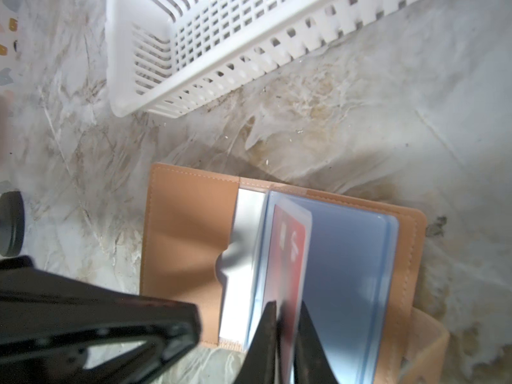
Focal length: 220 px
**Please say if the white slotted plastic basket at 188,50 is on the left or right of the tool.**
Left.

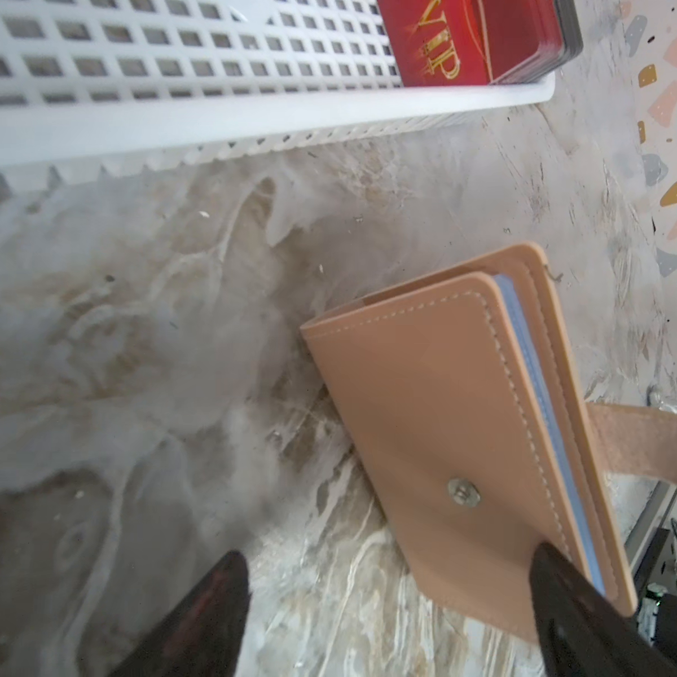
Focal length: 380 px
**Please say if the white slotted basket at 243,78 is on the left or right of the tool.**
Left.

